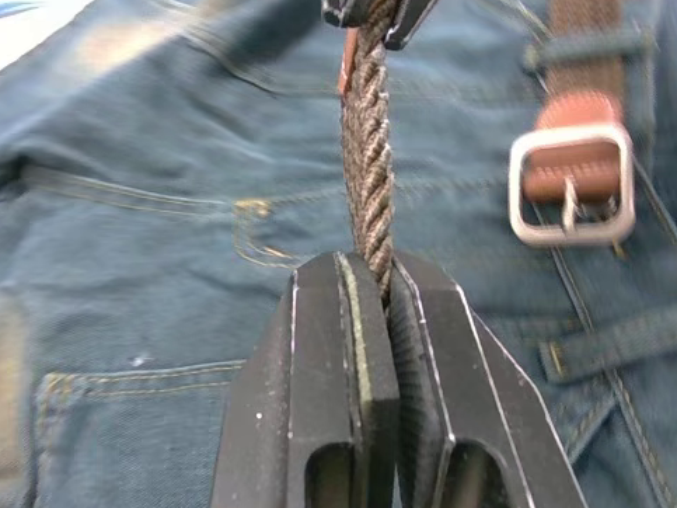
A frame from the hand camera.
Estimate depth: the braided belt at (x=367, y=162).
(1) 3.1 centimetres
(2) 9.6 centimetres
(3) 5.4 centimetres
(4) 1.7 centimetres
2
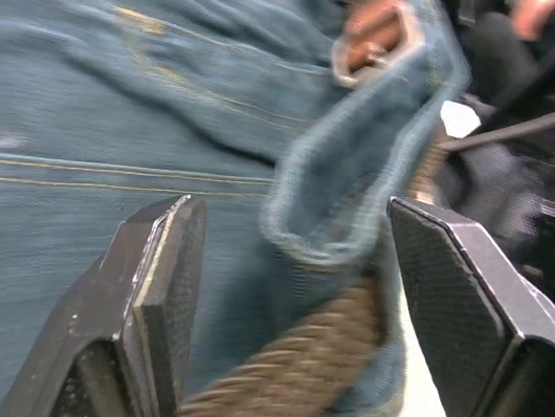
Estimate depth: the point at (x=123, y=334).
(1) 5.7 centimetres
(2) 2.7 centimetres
1
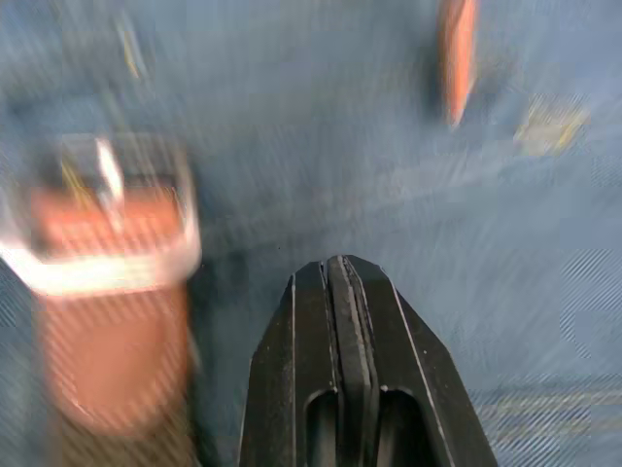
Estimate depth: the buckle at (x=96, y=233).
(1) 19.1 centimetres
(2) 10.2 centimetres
2
